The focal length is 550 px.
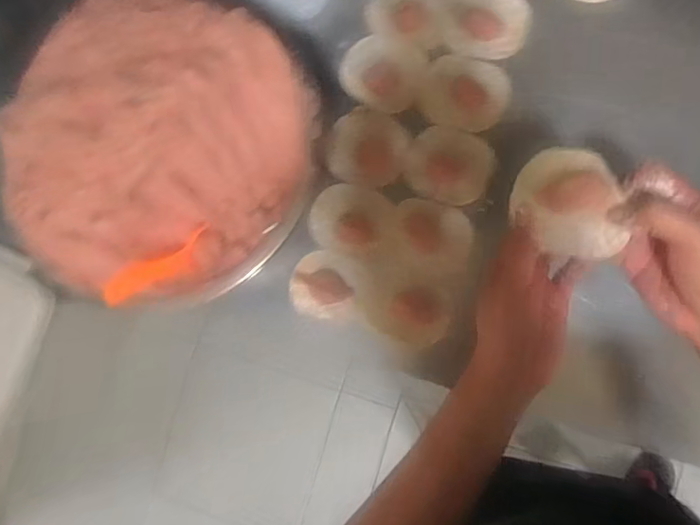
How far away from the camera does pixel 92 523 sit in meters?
1.558

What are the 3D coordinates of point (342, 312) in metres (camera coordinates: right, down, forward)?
(-0.008, 0.051, 0.563)

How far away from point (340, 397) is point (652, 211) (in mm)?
1124

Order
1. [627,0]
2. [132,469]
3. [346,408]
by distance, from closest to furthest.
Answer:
[627,0], [346,408], [132,469]

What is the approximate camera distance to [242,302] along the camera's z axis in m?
1.417

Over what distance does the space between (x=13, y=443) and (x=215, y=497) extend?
0.553 m

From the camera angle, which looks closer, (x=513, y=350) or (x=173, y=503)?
(x=513, y=350)

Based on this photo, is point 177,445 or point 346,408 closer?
point 346,408

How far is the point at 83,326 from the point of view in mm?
1339

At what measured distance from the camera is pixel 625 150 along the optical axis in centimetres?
52.4

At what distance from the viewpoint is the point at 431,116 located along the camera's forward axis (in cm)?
55.7

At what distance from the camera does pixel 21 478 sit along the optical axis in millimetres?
1493

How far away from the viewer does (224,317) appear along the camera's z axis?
143.3 centimetres

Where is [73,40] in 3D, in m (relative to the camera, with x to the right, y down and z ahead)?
(-0.225, -0.181, 0.451)

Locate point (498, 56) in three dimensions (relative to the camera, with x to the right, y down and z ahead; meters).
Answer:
(0.150, -0.208, 0.553)

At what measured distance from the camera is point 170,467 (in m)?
1.589

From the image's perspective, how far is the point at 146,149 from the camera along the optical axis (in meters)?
0.417

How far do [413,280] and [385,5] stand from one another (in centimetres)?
28.4

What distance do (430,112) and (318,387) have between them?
1.037 meters

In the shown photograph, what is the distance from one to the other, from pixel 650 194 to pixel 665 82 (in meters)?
0.212

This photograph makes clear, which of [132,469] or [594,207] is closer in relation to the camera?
[594,207]

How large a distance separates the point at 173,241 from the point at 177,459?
51.44 inches

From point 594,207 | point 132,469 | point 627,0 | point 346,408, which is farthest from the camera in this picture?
point 132,469
